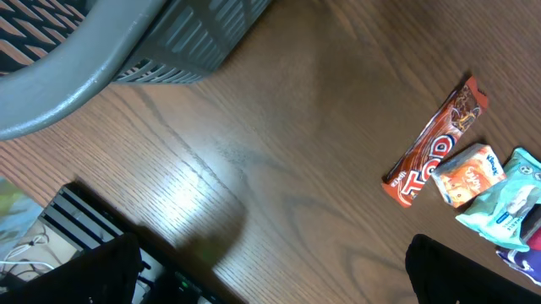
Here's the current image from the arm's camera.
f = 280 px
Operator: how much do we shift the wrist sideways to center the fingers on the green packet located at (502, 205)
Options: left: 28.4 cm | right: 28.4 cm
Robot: right: 28.4 cm
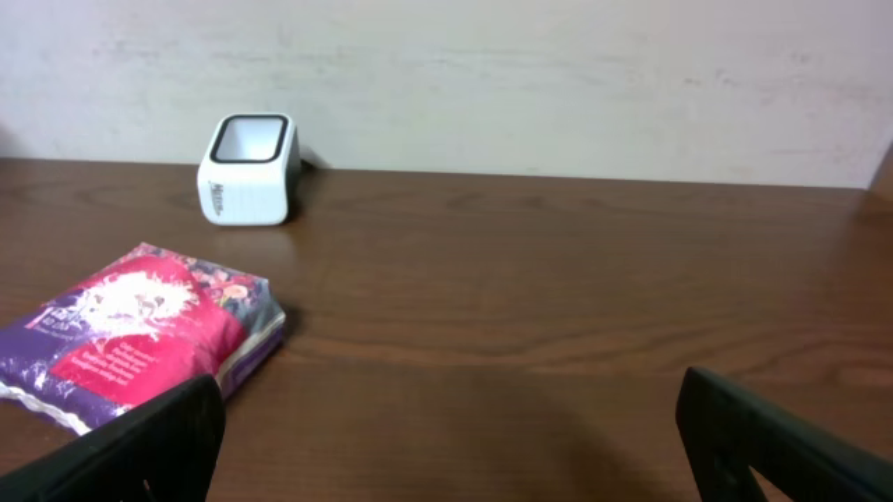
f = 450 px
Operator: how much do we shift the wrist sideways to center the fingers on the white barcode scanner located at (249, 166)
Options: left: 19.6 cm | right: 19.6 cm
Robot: left: 19.6 cm
